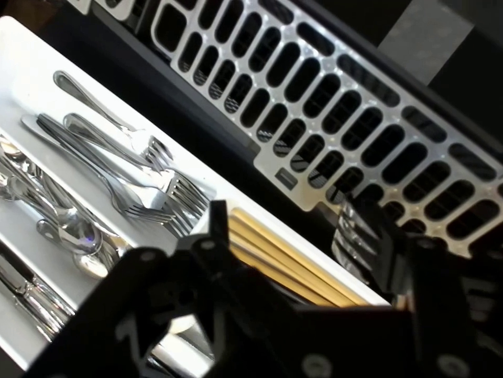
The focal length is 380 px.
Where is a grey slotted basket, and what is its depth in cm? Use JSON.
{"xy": [347, 134], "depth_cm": 18.5}
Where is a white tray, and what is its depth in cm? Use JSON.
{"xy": [11, 91], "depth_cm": 41.4}
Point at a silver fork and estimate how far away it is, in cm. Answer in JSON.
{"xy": [146, 146], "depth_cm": 37.1}
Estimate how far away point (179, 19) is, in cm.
22.0
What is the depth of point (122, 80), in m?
0.382
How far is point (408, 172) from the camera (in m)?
0.175
